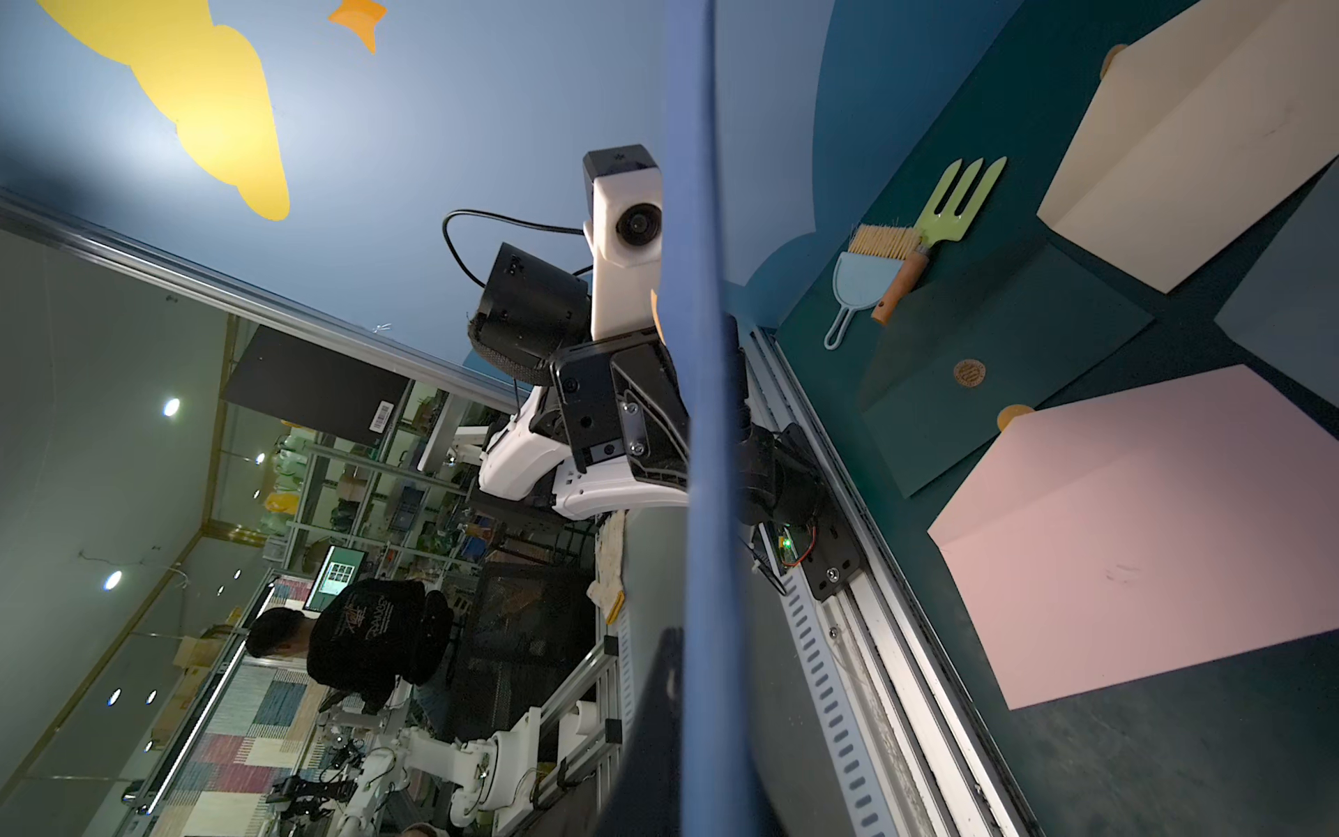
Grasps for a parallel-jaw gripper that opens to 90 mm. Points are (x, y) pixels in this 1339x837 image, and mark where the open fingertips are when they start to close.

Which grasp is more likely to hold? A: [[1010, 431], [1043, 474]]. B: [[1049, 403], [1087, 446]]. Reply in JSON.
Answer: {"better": "A", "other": "off_balance"}

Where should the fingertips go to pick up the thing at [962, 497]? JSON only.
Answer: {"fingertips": [[972, 448], [1041, 501]]}

